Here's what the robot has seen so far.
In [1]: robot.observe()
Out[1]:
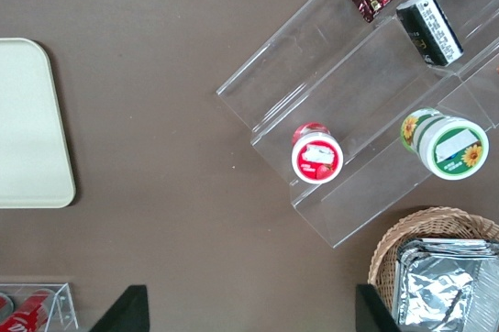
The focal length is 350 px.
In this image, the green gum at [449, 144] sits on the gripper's right.
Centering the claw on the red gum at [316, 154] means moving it 0.051 m to the right and 0.036 m up.
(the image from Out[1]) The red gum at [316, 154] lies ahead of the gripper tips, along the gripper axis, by 0.228 m.
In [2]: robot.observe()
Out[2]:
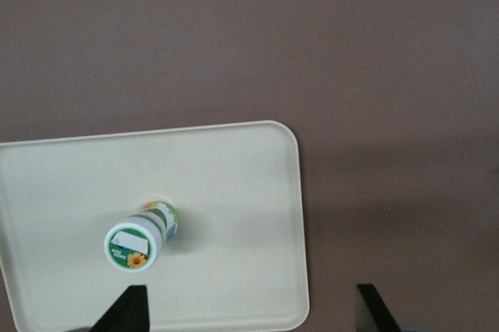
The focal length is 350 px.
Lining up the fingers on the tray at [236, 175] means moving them 0.039 m to the left and 0.007 m up.
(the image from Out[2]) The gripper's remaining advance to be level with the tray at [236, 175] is 0.271 m.
